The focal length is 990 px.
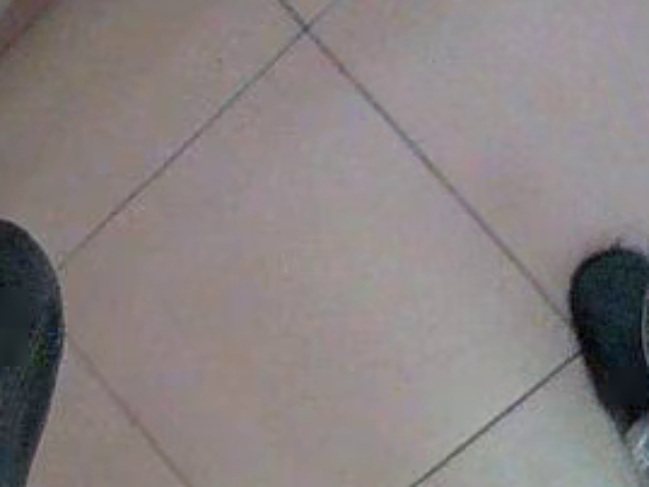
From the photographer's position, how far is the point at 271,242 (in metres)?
0.71

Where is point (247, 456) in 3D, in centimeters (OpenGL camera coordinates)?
(-5.8, -16.0, -72.7)

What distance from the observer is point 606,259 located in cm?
65.9

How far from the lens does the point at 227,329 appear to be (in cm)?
71.9

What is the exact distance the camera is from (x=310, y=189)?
69.7cm

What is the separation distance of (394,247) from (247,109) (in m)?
0.14

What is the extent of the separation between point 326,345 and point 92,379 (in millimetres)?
186

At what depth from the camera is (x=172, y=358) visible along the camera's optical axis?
2.395 ft

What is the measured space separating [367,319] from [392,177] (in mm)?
103

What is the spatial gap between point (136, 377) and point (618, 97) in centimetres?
40.2

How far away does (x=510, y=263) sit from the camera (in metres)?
0.68

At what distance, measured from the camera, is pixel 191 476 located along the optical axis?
73.8cm

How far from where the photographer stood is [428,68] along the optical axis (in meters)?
0.68

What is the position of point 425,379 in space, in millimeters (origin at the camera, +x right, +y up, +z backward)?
(72, -97, -695)

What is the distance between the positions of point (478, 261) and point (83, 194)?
0.971ft

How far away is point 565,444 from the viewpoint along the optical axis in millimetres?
674

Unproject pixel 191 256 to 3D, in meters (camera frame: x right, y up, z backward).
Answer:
(-0.098, -0.010, -0.718)

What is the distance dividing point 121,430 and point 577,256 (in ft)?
1.19
